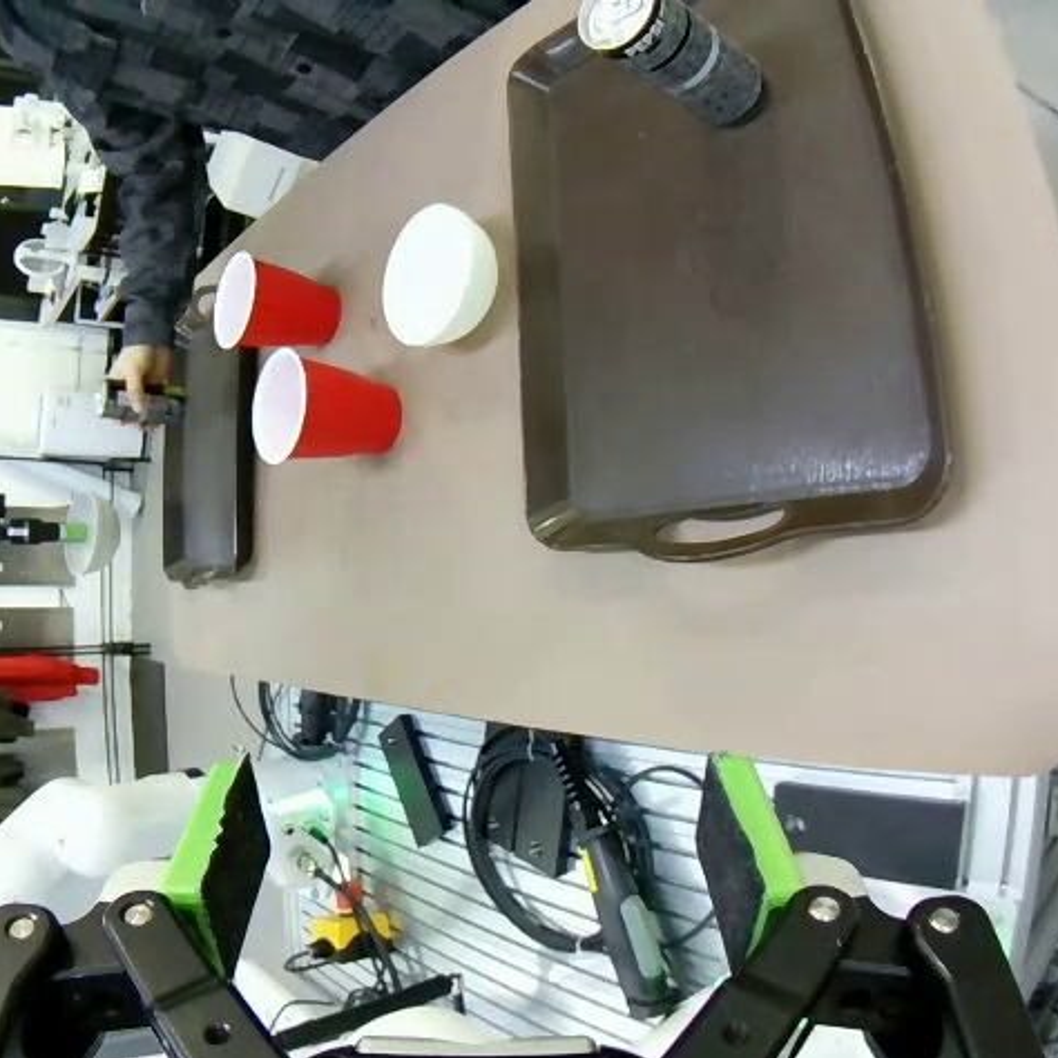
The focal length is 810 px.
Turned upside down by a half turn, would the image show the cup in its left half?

No.

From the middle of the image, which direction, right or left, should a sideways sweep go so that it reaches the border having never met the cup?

Right.

